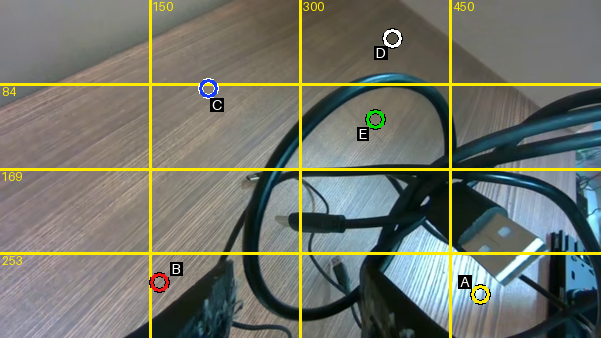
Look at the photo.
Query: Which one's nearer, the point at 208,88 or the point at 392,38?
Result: point at 208,88
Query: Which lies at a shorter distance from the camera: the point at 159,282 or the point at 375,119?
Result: point at 159,282
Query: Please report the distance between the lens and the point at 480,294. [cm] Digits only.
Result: 43.9
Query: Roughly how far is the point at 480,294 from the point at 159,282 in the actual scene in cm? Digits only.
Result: 43.1
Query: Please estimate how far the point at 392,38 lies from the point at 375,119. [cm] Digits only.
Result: 27.6
